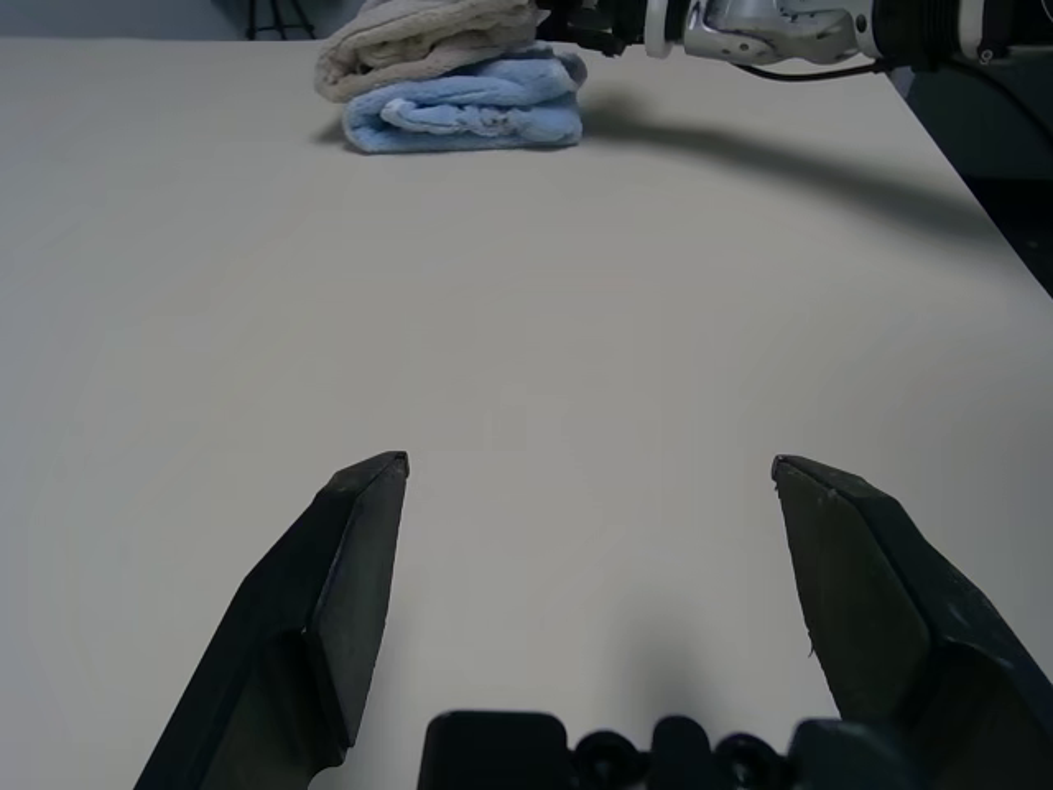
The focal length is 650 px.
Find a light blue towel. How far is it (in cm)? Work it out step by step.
Position in the image: (514, 99)
Edge pixels: (350, 104), (575, 94)
Size in the image = sqrt((575 - 350)^2 + (104 - 94)^2) = 225 px
True size ≈ 16.6 cm
Distance from the camera = focal length * true size / size in the image = 650 * 16.6 / 225 = 48.0 cm
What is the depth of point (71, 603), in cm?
20.2
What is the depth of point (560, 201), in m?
0.414
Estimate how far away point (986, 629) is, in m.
0.073
